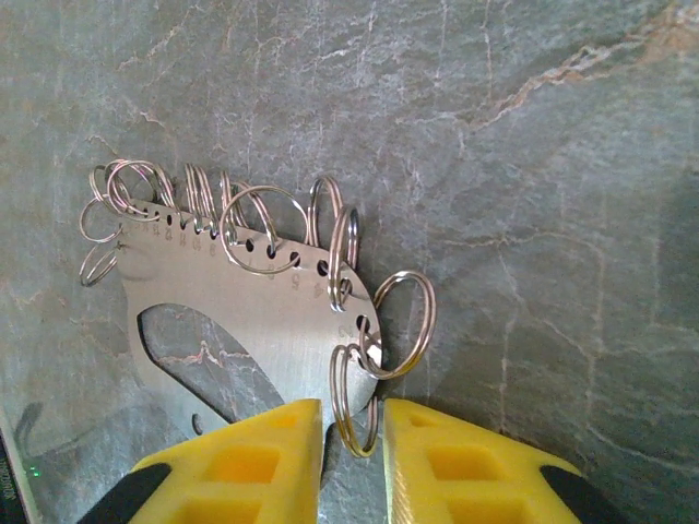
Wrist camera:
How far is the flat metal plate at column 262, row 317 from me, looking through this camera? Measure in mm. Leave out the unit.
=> 123
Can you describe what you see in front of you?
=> A flat silver metal piece with a large cutout lies on a grey, stone-patterned surface, with many metal split rings threaded through small holes along its edge. My two yellow gripper fingers reach in from the bottom of the view. Part of a dark object with a small green light shows at the lower left.
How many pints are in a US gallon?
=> There are 8 pints in a US gallon.
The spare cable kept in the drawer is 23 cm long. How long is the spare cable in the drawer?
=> 23 cm
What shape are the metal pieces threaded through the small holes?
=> Round rings
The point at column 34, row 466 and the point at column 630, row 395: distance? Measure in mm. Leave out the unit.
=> 396
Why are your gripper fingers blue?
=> They aren't blue; they're yellow.
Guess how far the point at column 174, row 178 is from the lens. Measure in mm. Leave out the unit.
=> 161
